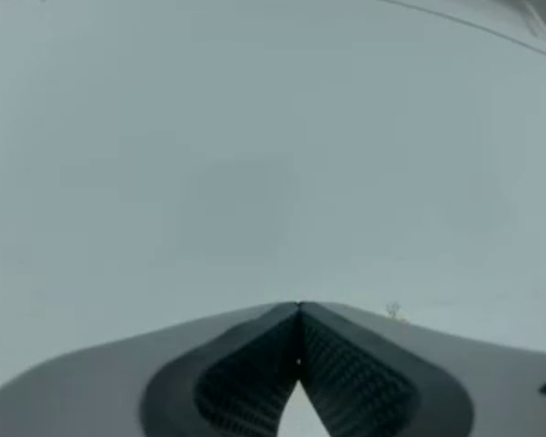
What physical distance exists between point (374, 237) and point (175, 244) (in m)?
0.416

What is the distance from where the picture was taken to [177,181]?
0.587 metres

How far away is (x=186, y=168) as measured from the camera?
59.4 centimetres

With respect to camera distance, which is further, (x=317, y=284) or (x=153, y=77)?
(x=153, y=77)

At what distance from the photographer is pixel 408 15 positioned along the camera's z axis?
767 millimetres

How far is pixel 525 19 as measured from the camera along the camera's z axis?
919 millimetres

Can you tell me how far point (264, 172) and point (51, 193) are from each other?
1.689 feet

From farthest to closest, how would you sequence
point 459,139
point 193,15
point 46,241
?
point 193,15 → point 459,139 → point 46,241

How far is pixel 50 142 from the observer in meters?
0.594

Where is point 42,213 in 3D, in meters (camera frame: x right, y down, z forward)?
(-0.541, 0.009, 0.553)

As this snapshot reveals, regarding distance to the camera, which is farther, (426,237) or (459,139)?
(459,139)

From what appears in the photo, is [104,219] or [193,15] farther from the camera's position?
[193,15]

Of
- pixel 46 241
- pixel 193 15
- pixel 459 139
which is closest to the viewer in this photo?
pixel 46 241

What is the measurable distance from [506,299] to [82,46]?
1.401 metres

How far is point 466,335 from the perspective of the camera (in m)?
0.523

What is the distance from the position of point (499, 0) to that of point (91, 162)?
2.015 metres

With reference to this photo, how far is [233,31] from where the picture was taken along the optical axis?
2.303 feet

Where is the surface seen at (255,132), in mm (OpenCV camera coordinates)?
(-43, -203, 623)

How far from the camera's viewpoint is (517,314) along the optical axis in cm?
53.5

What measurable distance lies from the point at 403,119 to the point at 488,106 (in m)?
0.359

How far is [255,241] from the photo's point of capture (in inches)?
22.22

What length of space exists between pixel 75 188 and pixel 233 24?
0.643 meters

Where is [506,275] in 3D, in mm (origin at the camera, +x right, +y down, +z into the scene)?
(577, 167, 559)
